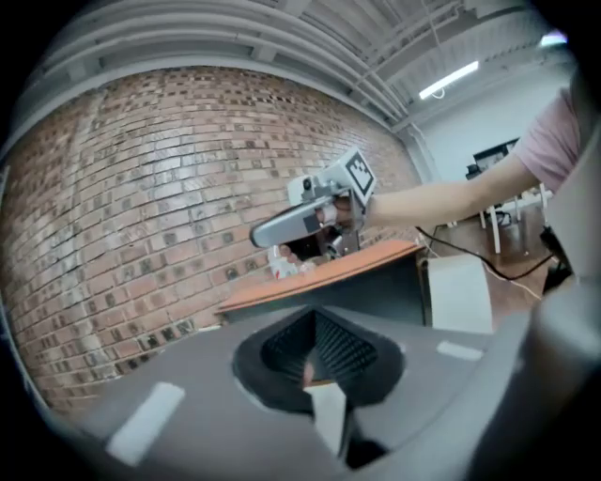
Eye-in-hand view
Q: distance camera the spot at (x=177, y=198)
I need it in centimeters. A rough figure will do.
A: 40 centimeters
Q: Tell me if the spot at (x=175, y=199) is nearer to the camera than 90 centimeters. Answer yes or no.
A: yes
